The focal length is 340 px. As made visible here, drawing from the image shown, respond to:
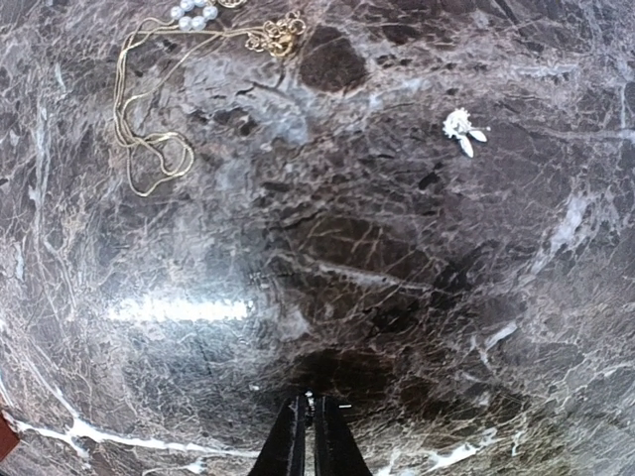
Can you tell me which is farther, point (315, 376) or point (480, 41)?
point (315, 376)

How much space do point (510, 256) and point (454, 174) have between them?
0.091 ft

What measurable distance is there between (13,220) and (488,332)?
165mm

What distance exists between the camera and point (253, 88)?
0.076m

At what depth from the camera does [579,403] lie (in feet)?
0.298

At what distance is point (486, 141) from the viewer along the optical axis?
0.073 m

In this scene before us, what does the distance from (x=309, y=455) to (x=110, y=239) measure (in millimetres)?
98

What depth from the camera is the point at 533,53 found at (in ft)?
0.215

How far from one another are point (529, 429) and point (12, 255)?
0.209m

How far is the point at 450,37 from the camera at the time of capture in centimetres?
6.8

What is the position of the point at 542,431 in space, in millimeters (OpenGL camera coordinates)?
(91, -75, -95)

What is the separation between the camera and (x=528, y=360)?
0.088 m

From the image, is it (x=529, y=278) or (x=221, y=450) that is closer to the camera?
(x=529, y=278)

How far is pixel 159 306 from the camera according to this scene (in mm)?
94

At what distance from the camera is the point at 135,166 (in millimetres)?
84

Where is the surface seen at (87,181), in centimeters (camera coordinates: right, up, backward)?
(-6.6, 1.7, -8.6)
